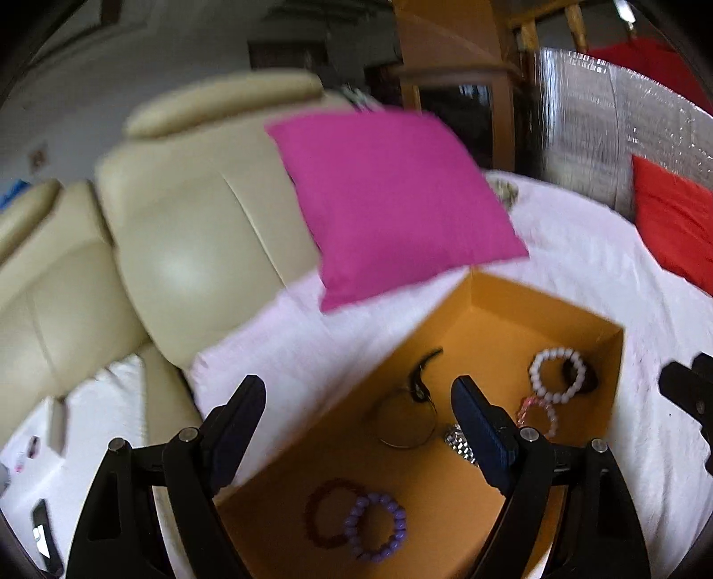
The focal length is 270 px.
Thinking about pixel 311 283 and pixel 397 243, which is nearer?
pixel 397 243

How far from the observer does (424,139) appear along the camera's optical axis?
0.419 meters

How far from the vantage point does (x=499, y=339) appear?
287mm

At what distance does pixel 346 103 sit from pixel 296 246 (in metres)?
0.578

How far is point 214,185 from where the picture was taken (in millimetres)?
391

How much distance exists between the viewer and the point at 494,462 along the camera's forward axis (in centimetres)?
6.8

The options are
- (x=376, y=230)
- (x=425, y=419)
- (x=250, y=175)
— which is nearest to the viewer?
(x=425, y=419)

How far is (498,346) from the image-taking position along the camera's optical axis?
27.9 centimetres

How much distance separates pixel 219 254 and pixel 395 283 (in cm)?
26.7

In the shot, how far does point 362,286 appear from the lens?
0.378m

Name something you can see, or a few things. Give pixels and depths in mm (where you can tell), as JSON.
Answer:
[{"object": "thin hoop", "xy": [405, 423]}, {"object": "pale pink bedspread", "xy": [571, 267], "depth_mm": 400}, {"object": "pink bracelet", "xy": [537, 416]}, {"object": "white bead bracelet", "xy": [557, 375]}]

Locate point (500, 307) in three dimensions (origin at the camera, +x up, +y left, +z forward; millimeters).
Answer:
(-2, -177, 303)

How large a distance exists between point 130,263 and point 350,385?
15.87 inches

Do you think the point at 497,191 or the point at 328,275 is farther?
the point at 497,191

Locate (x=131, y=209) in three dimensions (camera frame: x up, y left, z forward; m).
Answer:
(0.185, 0.427, 0.365)

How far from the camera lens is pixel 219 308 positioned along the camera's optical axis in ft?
1.232

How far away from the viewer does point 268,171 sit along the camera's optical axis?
0.430m

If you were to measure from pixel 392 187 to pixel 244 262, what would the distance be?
24.9cm
